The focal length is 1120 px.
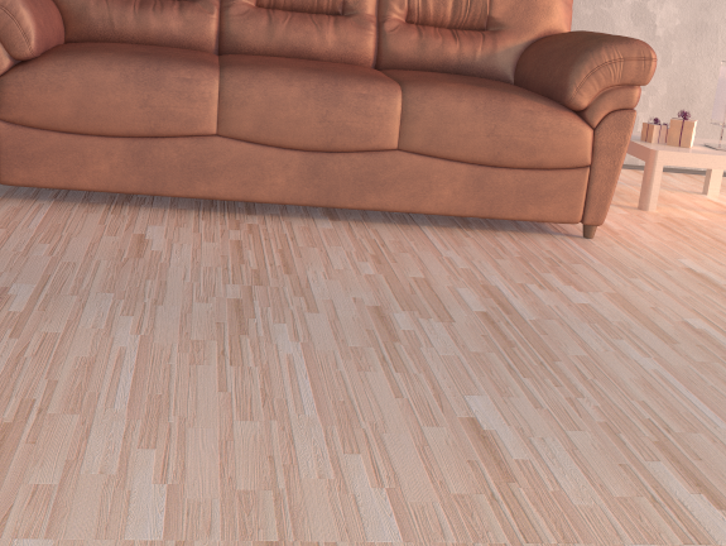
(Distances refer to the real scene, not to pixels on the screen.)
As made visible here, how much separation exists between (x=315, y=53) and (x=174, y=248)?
3.99ft

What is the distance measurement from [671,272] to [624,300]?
1.48 ft

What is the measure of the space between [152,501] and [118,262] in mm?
1360

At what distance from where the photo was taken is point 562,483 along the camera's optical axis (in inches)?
70.5

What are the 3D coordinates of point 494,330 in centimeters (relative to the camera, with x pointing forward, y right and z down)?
(260, 31, 13)

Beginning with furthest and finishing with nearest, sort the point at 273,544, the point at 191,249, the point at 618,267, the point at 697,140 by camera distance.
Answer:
1. the point at 697,140
2. the point at 618,267
3. the point at 191,249
4. the point at 273,544

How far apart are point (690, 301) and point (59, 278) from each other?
165 centimetres

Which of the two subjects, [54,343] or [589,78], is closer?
[54,343]

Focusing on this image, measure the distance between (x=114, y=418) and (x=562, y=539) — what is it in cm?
78

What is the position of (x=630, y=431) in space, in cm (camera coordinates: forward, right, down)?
(204, 50, 29)

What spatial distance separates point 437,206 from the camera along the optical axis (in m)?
3.62

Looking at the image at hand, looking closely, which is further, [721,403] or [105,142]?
[105,142]

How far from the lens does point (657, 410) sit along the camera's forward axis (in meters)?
2.17

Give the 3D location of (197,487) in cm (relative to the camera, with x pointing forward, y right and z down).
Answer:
(167, -25, 32)

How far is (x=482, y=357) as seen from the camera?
2.40m

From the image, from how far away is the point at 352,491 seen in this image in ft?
5.58

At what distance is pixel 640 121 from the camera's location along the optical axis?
5444 millimetres

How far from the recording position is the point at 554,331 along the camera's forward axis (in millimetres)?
2635

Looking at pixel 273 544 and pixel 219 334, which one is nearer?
pixel 273 544

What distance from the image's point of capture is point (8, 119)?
338cm

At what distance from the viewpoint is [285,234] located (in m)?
3.38

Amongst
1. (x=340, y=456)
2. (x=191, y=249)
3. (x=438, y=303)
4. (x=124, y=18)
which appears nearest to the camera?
(x=340, y=456)

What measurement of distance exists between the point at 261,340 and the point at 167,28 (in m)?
1.89
